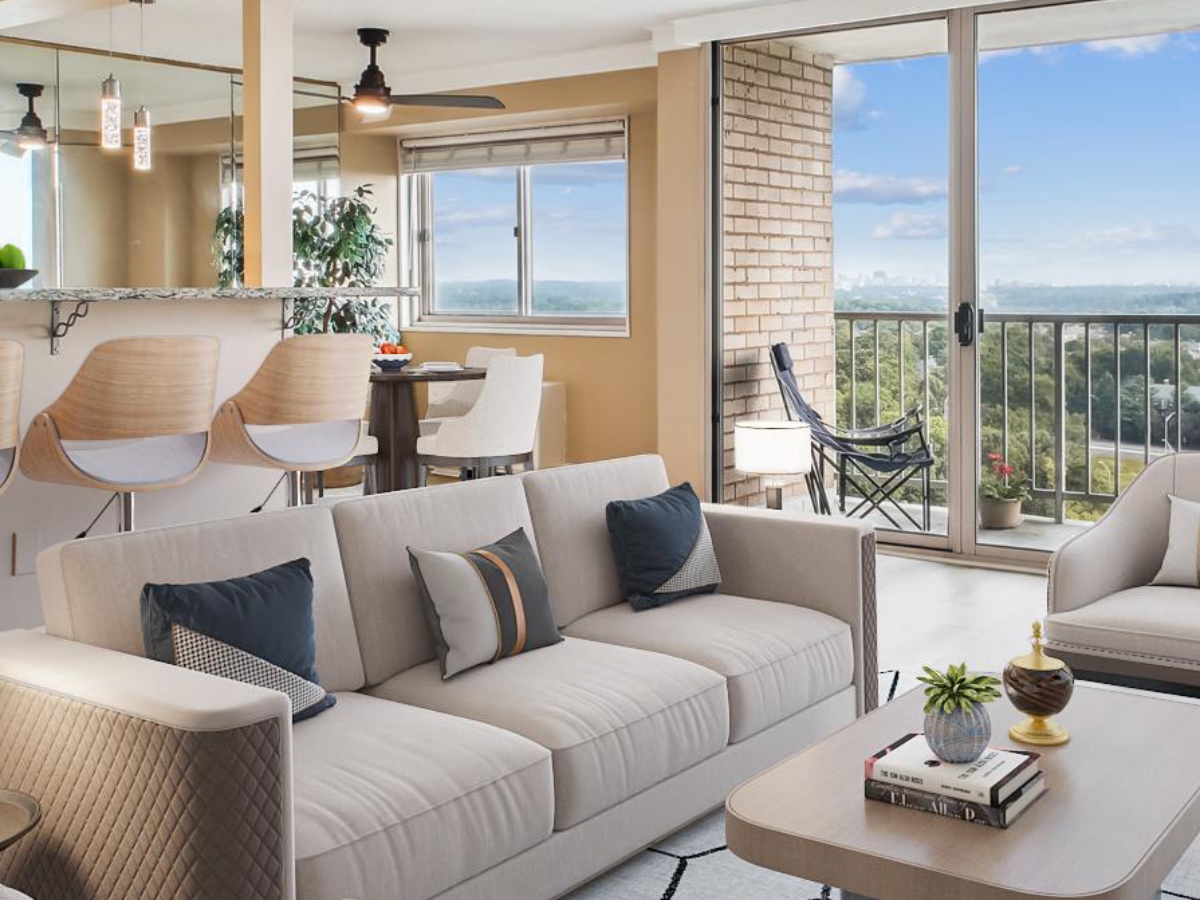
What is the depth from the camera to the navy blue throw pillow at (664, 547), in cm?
362.1
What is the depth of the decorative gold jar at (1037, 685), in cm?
266.6
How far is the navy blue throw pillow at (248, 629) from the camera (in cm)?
258.6
